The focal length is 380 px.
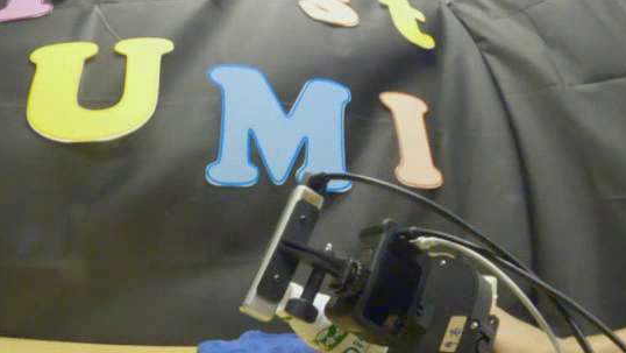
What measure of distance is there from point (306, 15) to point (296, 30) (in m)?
0.086

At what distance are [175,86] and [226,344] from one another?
63.8 centimetres

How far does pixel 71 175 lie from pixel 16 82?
0.320m

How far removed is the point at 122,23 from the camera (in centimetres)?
81.2

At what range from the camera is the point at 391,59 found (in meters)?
1.069

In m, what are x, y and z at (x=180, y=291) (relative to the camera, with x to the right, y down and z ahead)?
(-0.277, 0.277, 0.731)

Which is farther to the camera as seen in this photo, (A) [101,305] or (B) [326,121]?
(B) [326,121]

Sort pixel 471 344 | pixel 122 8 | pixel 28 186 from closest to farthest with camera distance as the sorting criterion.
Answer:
pixel 471 344 < pixel 28 186 < pixel 122 8

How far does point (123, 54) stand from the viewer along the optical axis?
78.3cm

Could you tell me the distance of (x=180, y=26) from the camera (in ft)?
2.835

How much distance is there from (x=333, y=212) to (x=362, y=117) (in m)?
0.298

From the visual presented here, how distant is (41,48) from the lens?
0.711m

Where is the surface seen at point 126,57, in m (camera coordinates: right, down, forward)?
(-0.406, -0.344, 0.783)

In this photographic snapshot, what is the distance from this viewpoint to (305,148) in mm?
897

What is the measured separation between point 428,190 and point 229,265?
590 millimetres

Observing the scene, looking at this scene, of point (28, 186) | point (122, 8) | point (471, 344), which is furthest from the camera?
point (122, 8)

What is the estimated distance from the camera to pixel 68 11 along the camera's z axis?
0.772 m

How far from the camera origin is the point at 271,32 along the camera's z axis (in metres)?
0.946

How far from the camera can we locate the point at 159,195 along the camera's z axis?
2.446 feet

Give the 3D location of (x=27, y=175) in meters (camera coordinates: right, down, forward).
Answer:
(-0.590, -0.034, 0.636)

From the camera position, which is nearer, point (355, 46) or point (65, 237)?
point (65, 237)

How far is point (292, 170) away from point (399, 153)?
1.046 ft

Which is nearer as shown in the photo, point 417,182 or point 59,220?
point 59,220
